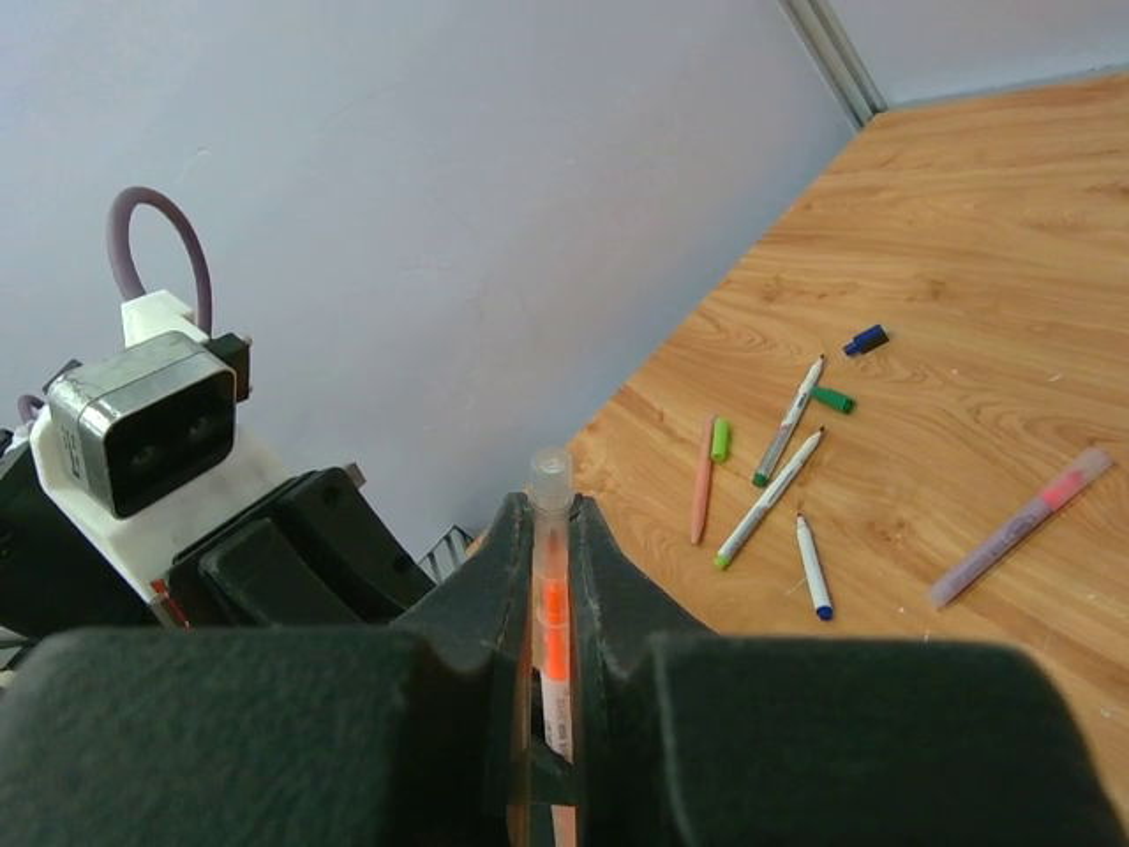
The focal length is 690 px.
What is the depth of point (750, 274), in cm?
76.2
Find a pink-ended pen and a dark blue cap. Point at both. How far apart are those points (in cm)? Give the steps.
Pink-ended pen: pixel (1096, 459), depth ≈ 36.0 cm
Dark blue cap: pixel (868, 339), depth ≈ 54.1 cm
Offset across the image ≈ 9.3 cm
Depth offset = 54.1 - 36.0 = 18.1 cm
Total distance = sqrt(offset across the image^2 + depth offset^2) = sqrt(9.3^2 + 18.1^2) = 20.3 cm
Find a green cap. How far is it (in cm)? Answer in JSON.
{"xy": [844, 404], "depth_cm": 51.6}
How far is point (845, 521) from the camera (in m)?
0.455
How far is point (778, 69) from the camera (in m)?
0.812
